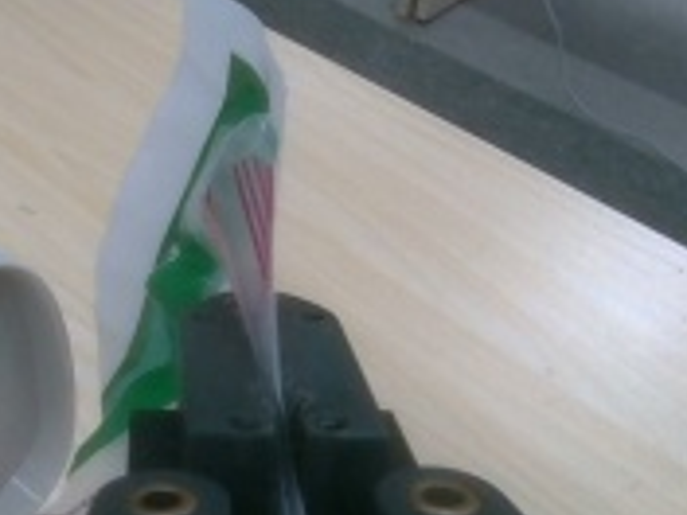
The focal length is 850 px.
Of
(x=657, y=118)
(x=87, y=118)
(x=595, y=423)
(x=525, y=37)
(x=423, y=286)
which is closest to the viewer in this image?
(x=595, y=423)

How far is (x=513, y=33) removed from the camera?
6.008 ft

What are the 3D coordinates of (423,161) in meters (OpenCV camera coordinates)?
(0.038, -0.047, 0.445)

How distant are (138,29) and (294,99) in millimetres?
107

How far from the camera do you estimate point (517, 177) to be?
0.449 m

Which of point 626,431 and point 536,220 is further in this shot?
point 536,220

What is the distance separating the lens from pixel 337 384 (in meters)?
0.091

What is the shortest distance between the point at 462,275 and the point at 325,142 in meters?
0.103

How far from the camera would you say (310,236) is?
393 mm

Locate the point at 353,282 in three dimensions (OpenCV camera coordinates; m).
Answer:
(0.003, 0.011, 0.378)

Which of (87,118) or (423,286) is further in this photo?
(87,118)

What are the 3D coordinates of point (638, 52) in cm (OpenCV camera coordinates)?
(56.7, -40.3, 185.2)

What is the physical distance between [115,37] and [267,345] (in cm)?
42.3

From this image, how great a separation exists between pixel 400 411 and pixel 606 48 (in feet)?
5.429

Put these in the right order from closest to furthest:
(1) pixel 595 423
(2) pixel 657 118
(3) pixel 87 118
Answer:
1. (1) pixel 595 423
2. (3) pixel 87 118
3. (2) pixel 657 118

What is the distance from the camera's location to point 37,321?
0.142 meters

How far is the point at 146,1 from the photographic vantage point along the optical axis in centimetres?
51.1

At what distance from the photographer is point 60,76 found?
446mm

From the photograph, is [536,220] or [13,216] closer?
[13,216]

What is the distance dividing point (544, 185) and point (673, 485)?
0.544 feet

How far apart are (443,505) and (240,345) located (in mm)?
37

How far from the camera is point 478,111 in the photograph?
1628 millimetres

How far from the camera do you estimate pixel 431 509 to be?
7.0 centimetres
